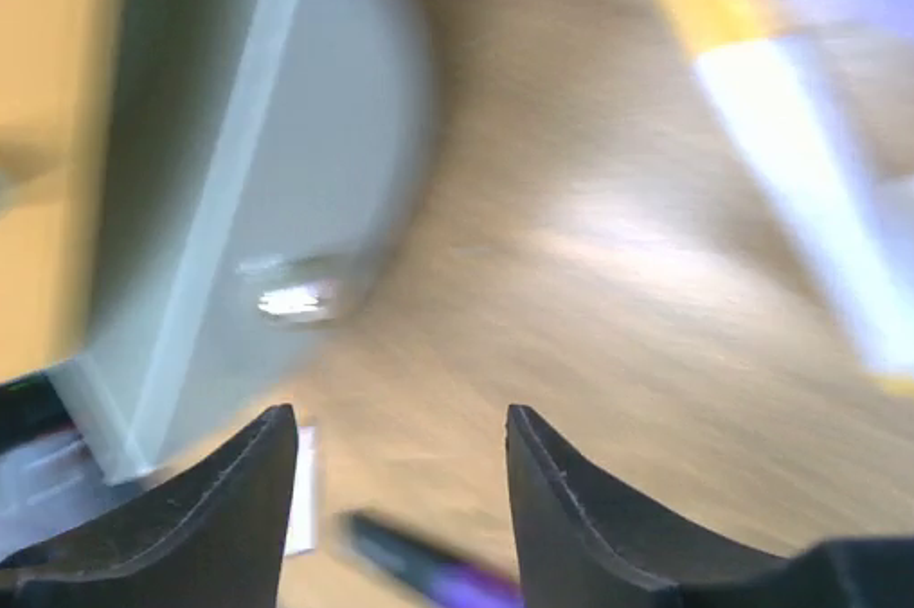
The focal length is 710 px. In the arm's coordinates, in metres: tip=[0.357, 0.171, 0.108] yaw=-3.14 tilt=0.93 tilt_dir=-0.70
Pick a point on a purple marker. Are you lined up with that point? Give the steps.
Purple marker: pixel (484, 599)
Spot straight below the gripper: (627, 323)
Offset right in the picture: about -0.044 m
Offset up in the picture: about -0.120 m
Picture right, in the arm's axes = (cos(yaw), sin(yaw)) = (cos(-3.14), sin(-3.14)) = (-1.000, -0.002)
Picture up, in the arm's axes = (-sin(yaw), cos(yaw)) = (0.002, -1.000)
Move = offset right * picture right + offset up * picture up = -0.044 * (-1.000, -0.002) + (-0.120) * (0.002, -1.000) = (0.044, 0.120) m
New position = tip + move = (0.357, 0.171) + (0.044, 0.120) = (0.401, 0.291) m
Distance to move = sqrt(0.044^2 + 0.120^2) = 0.128 m
Lined up (within 0.02 m)? 0.128 >= 0.02, so no
